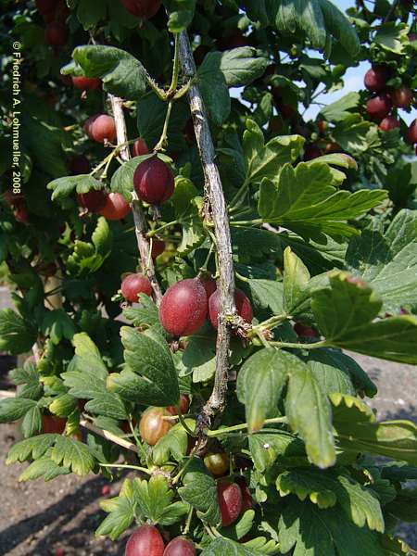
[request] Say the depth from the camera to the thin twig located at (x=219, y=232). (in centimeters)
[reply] 27.9 cm.
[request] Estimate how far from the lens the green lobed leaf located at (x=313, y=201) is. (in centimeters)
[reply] 28.2 cm.
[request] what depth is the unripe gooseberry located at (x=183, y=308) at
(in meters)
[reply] 0.280 m.
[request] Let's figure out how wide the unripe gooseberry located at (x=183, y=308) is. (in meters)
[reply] 0.017 m.
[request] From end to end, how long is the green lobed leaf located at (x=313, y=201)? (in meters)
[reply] 0.042 m.
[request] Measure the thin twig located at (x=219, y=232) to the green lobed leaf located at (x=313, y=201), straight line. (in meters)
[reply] 0.036 m.
